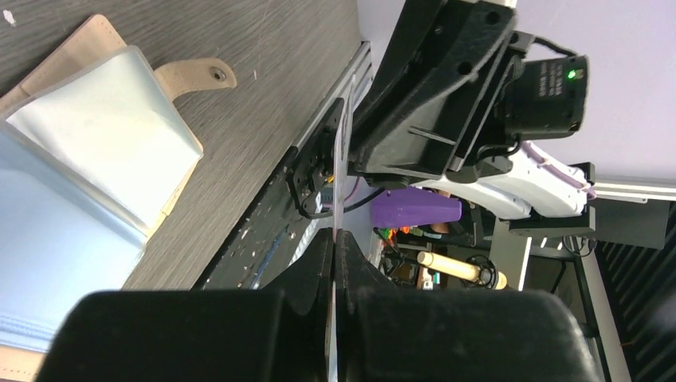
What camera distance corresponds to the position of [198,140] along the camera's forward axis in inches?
9.94

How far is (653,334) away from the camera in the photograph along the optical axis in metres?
2.997

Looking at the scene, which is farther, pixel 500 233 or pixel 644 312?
pixel 644 312

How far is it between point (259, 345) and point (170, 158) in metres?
0.203

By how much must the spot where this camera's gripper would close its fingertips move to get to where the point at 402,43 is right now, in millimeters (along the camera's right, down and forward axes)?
(39, -101, 42)

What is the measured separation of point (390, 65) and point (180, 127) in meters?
0.126

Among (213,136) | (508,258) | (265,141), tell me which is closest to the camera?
(213,136)

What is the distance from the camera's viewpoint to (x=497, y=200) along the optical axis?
17.43 inches

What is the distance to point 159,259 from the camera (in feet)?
0.748

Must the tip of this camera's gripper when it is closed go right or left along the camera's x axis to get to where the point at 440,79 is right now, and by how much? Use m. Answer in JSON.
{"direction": "right", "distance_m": 0.055}

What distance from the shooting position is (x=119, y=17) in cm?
18.5

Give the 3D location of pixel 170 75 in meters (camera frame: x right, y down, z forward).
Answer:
(-0.105, -0.073, 0.214)

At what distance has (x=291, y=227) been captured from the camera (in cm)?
40.5

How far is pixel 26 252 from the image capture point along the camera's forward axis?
0.146 metres

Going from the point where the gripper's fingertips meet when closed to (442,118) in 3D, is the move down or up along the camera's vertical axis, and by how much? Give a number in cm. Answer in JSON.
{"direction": "up", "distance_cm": 6.0}

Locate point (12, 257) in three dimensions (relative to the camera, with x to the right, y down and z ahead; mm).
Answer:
(-135, 27, 142)

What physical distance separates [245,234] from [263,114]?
0.116m

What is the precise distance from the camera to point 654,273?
3.063 metres

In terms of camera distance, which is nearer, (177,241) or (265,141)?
(177,241)

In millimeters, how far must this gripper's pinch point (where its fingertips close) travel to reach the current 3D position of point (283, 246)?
254

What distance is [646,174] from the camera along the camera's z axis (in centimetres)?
68.2

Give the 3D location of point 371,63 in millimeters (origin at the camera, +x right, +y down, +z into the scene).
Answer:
(67, -259, 690)

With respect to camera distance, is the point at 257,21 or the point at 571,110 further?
the point at 257,21

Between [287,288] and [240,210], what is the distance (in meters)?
0.245

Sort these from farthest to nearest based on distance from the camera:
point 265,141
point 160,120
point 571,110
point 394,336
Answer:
1. point 265,141
2. point 571,110
3. point 160,120
4. point 394,336

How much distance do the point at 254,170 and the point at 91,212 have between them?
0.167 metres

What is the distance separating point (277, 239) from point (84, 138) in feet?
0.785
